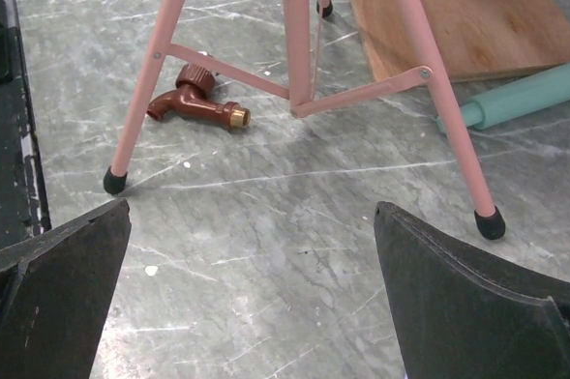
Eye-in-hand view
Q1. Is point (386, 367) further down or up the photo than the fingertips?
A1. In the photo, point (386, 367) appears further down.

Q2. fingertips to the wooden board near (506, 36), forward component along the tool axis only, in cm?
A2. About 31.1 cm along the axis.

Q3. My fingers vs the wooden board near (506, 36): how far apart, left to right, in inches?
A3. Something like 10.4 in to the right.

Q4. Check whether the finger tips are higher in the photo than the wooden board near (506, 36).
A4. No.

